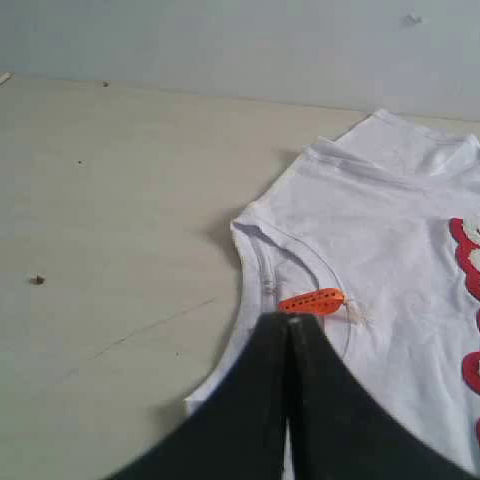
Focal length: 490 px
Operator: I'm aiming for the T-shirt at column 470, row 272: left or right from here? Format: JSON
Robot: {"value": "right"}
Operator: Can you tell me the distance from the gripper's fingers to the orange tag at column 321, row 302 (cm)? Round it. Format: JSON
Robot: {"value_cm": 23}
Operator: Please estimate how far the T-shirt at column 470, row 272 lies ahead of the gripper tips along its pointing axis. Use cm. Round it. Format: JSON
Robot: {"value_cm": 27}
